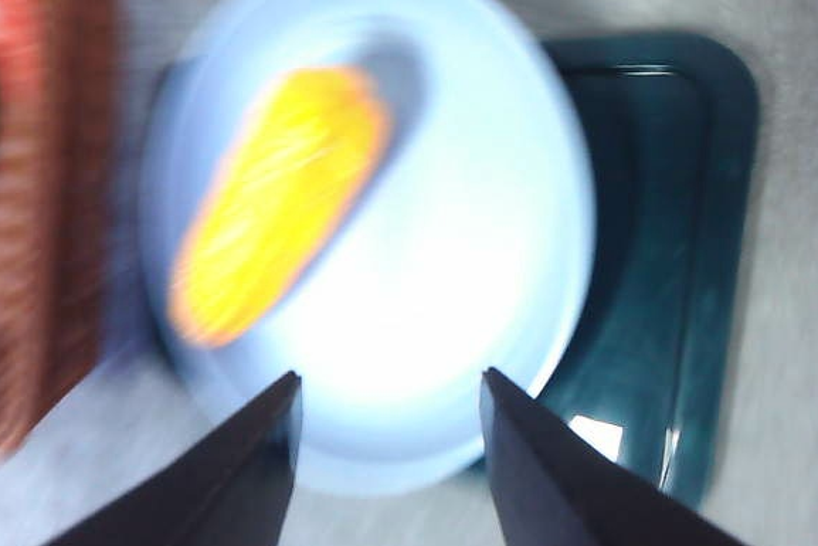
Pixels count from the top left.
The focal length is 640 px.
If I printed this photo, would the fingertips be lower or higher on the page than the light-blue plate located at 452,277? lower
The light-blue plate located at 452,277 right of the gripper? yes
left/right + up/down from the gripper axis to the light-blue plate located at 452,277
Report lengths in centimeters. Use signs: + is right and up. 2.2, -2.7
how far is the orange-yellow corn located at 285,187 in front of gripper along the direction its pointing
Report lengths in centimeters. 11.0
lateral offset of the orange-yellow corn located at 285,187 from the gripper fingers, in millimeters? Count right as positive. -37
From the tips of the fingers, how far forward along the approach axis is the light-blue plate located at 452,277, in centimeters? 10.9
